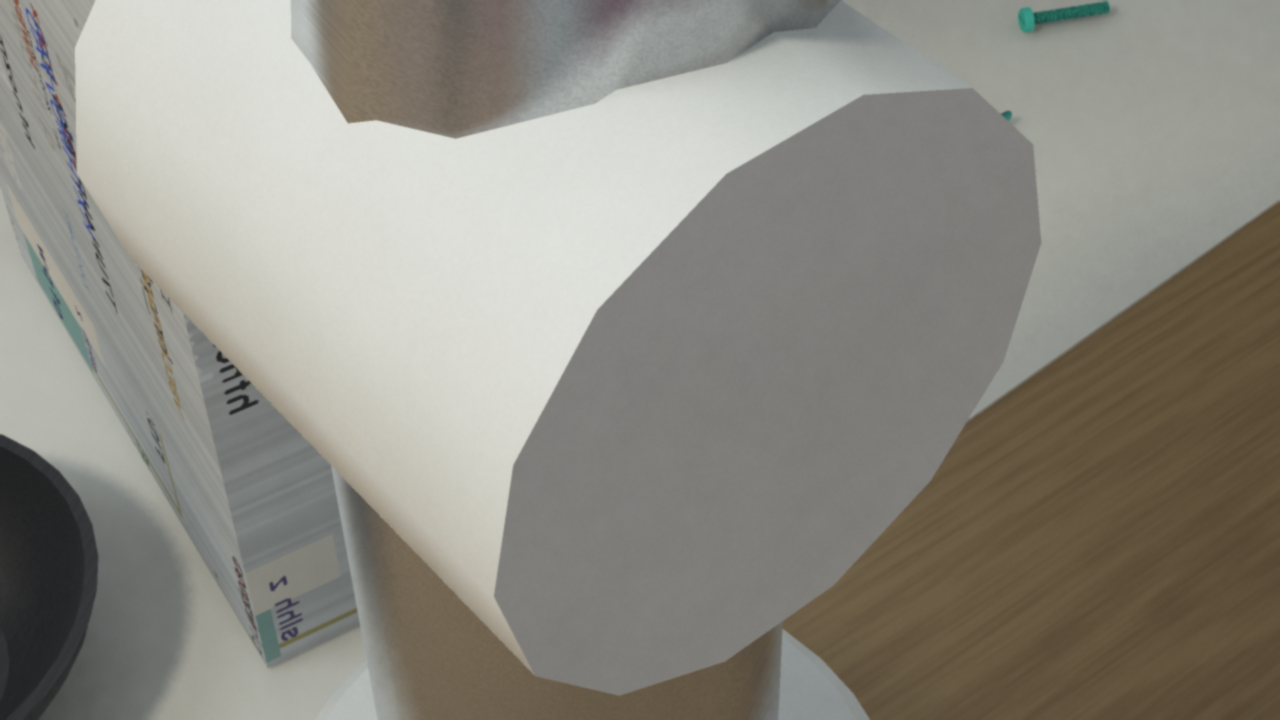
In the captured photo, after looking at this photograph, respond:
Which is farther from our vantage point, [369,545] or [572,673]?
[369,545]

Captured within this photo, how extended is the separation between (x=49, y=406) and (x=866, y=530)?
1.007 ft

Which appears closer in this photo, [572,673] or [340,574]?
[572,673]

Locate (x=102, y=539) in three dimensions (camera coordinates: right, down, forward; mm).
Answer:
(-133, 45, 538)

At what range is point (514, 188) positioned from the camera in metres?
0.26

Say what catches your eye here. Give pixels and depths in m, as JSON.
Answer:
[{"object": "bolt", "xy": [1059, 14], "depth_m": 0.672}]

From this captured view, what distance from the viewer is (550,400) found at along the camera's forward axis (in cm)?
25.6

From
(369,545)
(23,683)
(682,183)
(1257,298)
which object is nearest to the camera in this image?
(682,183)

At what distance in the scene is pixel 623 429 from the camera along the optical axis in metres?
0.27

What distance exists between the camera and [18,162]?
54.3cm

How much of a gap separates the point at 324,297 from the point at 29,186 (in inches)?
11.24

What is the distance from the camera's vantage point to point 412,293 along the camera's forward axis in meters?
0.27

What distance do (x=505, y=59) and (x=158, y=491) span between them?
1.027 feet

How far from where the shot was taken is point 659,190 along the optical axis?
25.6 centimetres

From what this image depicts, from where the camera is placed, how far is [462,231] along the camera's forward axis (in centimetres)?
26.6

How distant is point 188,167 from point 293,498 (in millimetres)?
185

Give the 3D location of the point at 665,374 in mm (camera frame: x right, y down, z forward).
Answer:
(3, 2, 269)

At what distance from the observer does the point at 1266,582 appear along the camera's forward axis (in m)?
0.52
